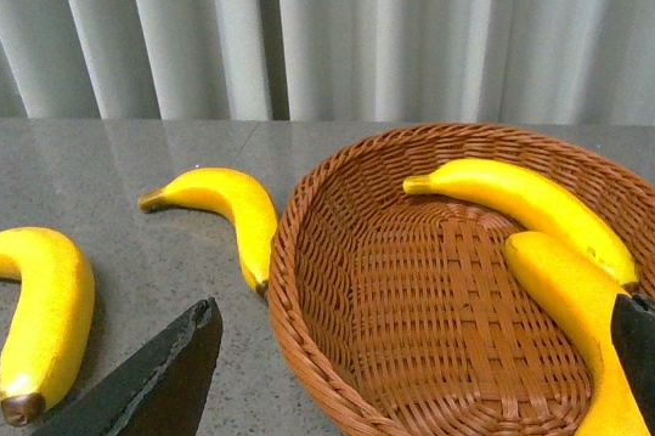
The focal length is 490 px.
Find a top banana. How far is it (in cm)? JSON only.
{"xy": [509, 188], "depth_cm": 38.7}
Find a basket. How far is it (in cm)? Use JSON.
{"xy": [406, 328], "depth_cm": 29.9}
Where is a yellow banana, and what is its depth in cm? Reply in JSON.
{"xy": [44, 346], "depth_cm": 25.9}
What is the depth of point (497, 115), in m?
0.679
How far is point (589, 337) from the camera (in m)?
0.253
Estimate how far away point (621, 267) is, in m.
0.298
